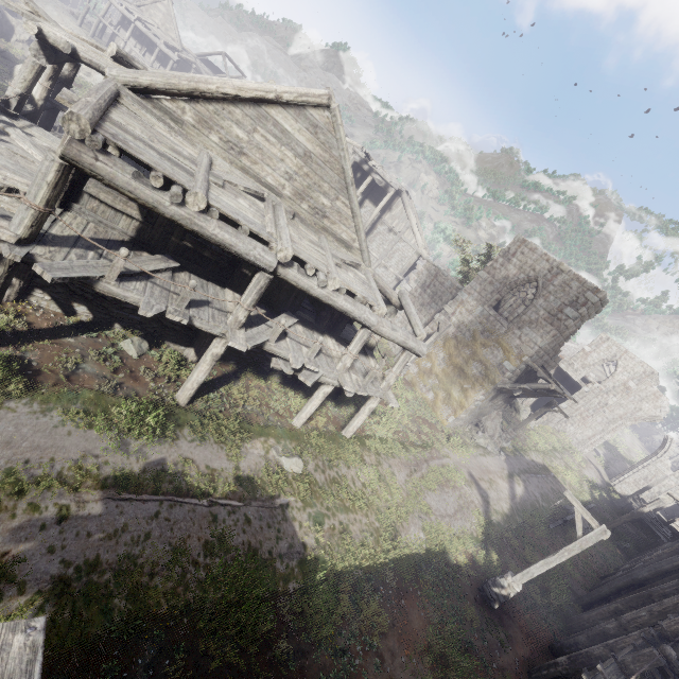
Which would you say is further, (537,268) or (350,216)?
(537,268)

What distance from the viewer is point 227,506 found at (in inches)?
329

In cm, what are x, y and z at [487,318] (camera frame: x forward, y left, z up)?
(2100, -915, 128)

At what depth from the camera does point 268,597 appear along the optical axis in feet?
24.6

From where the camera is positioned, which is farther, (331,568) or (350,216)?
(350,216)

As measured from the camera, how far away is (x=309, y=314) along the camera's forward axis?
13.8 meters

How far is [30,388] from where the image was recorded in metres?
7.56

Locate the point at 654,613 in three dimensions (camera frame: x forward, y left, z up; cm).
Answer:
(1075, -996, -868)

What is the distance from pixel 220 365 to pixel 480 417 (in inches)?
730

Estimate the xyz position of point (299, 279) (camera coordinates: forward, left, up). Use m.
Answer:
(9.35, 1.10, 1.65)

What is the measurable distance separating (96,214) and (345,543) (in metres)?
11.0

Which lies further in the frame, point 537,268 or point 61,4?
point 61,4

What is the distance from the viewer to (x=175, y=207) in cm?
727

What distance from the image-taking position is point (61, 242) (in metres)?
7.35

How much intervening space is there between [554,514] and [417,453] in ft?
40.0

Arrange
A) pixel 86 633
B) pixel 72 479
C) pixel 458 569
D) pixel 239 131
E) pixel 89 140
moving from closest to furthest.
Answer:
pixel 86 633, pixel 89 140, pixel 72 479, pixel 239 131, pixel 458 569

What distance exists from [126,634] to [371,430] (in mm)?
11798

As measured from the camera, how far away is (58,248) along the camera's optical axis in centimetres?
716

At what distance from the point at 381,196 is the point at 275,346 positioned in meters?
25.9

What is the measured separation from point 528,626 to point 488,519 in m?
4.19

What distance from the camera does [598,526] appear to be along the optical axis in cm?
1075

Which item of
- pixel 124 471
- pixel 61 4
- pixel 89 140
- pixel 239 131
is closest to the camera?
pixel 89 140

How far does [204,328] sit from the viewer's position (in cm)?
879
